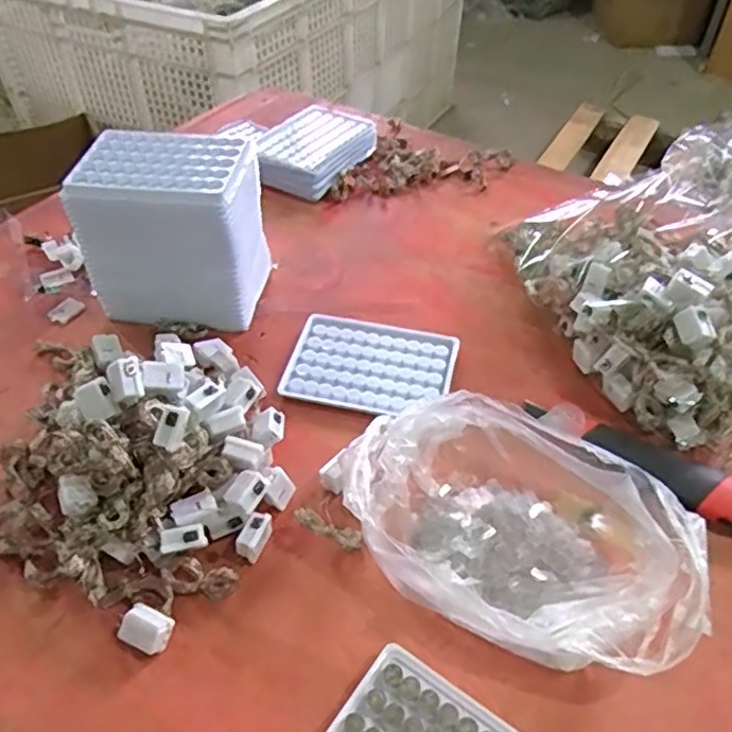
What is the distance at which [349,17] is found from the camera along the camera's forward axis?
1331mm

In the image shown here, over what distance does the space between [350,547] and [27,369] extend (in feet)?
1.008

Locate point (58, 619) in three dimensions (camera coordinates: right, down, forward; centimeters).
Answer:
(-18.4, 15.2, 39.6)

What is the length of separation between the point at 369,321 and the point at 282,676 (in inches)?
11.59

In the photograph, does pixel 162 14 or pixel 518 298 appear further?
pixel 162 14

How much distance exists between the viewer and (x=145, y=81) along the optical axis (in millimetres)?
1209

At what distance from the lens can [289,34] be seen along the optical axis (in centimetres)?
118.6

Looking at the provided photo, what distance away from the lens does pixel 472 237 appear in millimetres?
668

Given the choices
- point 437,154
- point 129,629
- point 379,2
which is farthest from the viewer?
point 379,2

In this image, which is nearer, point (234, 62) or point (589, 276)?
point (589, 276)

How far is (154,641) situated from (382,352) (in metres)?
0.273

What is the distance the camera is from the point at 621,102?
2.016 metres

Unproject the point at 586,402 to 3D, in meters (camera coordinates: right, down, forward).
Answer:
(0.172, 0.029, 0.516)

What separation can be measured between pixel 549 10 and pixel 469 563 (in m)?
2.584

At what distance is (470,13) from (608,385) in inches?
91.08

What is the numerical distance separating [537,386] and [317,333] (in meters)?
0.186

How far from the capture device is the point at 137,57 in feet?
3.892

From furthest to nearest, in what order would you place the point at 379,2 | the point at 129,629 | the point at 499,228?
1. the point at 379,2
2. the point at 499,228
3. the point at 129,629

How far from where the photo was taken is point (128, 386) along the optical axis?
412mm

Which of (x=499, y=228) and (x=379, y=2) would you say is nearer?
(x=499, y=228)

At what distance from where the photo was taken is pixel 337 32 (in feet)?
4.302

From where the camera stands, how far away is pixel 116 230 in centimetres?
51.3

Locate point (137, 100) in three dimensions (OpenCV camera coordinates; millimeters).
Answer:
(-437, -509, 1263)
